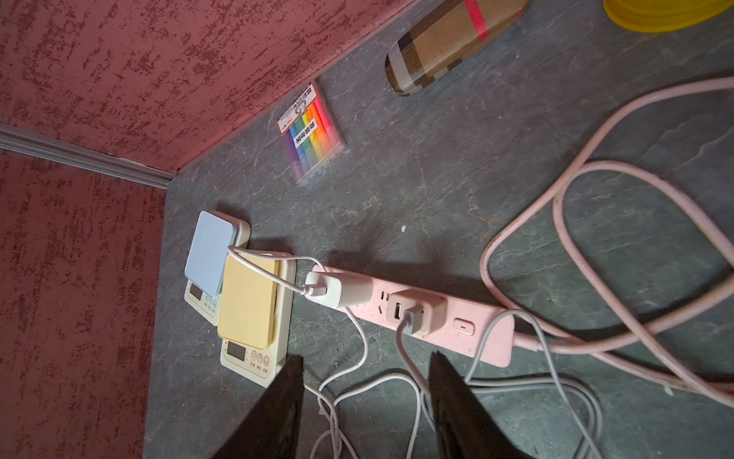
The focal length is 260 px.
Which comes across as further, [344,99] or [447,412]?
[344,99]

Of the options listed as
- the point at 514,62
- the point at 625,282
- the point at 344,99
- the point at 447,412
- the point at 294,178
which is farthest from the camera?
the point at 294,178

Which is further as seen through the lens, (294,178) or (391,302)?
(294,178)

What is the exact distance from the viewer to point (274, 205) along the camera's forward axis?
1.457ft

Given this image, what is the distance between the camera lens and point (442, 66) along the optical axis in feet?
0.965

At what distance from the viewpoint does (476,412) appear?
6.6 cm

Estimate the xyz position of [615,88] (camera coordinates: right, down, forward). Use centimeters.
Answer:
(21.9, -11.0, 22.3)

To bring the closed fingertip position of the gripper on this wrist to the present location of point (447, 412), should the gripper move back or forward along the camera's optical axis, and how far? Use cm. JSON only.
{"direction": "back", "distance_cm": 2.3}

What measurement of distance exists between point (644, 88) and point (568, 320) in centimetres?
19.0

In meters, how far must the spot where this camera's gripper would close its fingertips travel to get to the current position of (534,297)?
0.204

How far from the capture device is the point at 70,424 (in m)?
0.503

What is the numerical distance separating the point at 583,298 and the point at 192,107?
667 millimetres

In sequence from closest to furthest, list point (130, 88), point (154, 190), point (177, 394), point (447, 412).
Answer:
point (447, 412)
point (130, 88)
point (177, 394)
point (154, 190)

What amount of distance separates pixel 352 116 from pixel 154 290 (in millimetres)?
674

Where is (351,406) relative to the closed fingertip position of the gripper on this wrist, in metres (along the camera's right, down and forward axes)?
(-0.014, 0.152, 0.213)

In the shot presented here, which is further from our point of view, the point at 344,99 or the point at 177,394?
the point at 177,394

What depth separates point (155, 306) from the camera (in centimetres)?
66.3

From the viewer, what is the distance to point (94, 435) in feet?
1.720

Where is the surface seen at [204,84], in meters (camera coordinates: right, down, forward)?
(-0.286, -0.237, 0.467)

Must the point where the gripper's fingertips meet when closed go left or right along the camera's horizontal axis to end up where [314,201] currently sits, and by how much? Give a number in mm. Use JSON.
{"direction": "left", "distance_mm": 74}

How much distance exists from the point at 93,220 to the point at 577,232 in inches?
35.17

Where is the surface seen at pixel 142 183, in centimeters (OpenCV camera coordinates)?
(-59.7, -10.4, 69.7)

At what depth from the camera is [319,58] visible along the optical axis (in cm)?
44.5

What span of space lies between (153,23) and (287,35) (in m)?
0.181

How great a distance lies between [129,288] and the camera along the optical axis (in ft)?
2.046

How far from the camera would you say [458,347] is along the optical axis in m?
0.231

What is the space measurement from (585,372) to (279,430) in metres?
0.251
